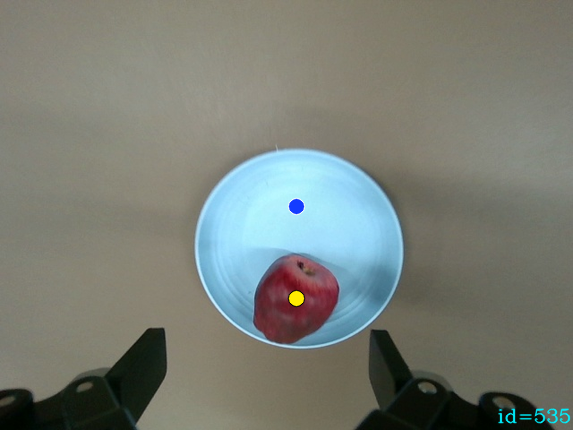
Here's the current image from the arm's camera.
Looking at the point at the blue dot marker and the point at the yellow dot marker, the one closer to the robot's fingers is the point at the yellow dot marker.
